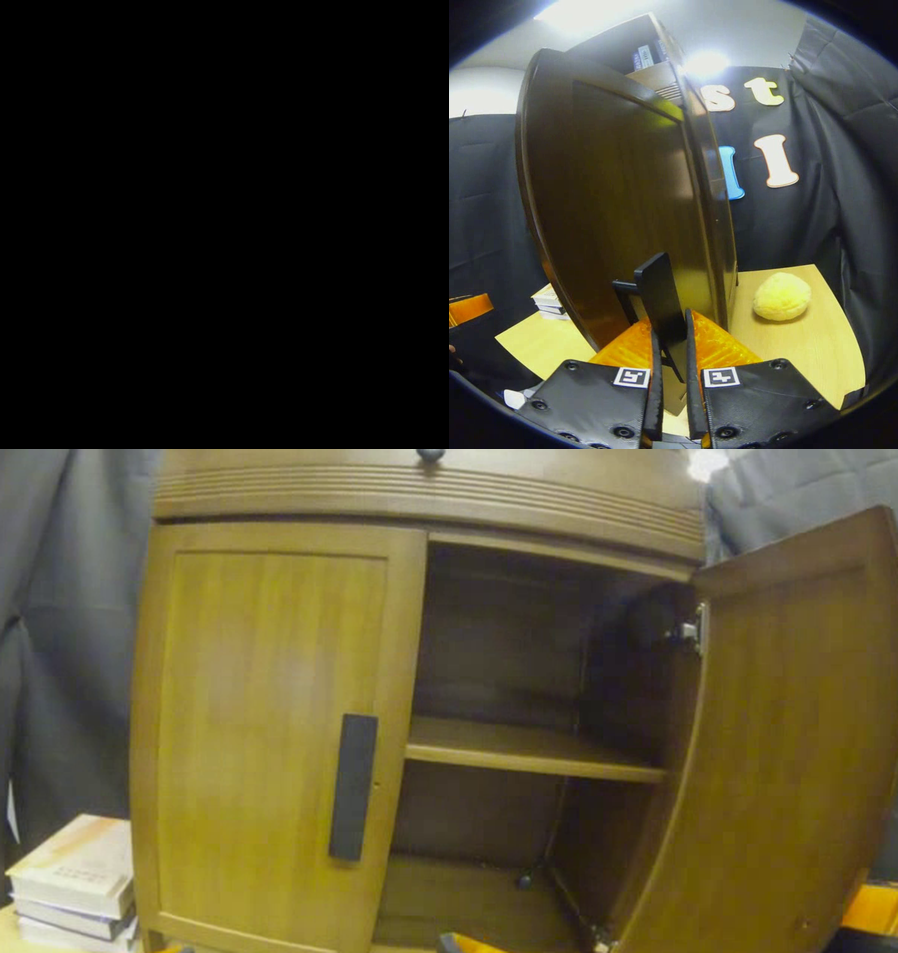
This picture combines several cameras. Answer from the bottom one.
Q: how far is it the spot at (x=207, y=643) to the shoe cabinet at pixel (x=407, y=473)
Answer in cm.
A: ~27.7 cm
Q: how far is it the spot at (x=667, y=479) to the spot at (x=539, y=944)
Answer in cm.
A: ~66.1 cm
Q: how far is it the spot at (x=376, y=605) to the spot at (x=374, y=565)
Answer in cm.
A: ~4.5 cm
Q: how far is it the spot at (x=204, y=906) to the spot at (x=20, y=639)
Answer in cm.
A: ~92.9 cm
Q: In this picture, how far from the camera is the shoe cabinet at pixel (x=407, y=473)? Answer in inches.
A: ~16.8 in
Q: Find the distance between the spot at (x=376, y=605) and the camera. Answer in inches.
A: ~17.0 in
